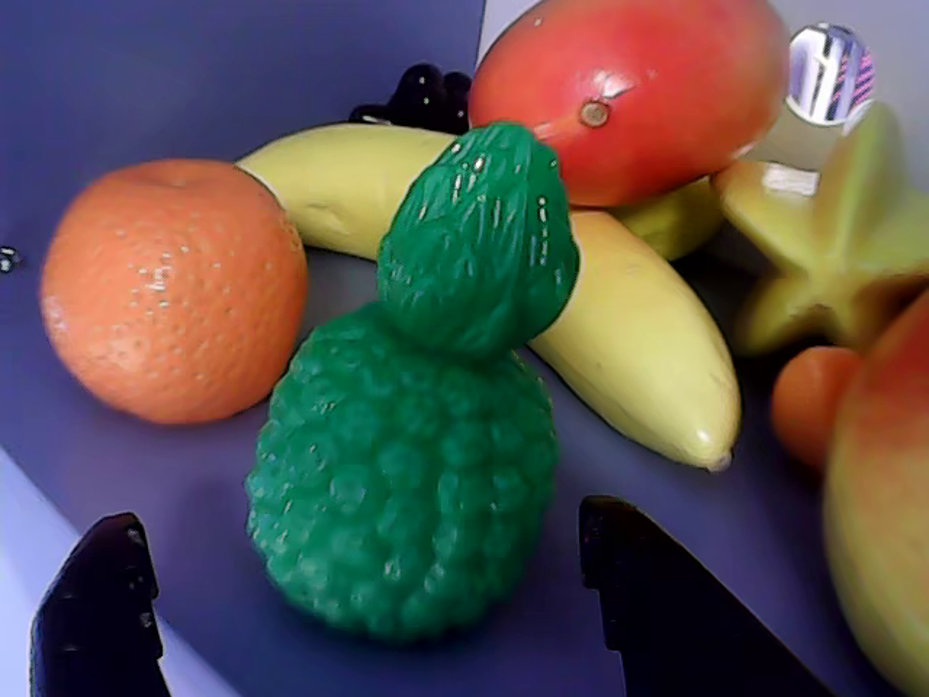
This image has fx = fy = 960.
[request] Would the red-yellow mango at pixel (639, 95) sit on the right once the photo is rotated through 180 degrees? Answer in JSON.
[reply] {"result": "no"}
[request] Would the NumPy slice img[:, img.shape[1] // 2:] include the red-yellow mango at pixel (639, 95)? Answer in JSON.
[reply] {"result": "yes"}
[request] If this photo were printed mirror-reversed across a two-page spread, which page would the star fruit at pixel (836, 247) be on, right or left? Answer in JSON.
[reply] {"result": "left"}
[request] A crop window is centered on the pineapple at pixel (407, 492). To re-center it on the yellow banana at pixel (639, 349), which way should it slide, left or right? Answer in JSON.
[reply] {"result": "right"}
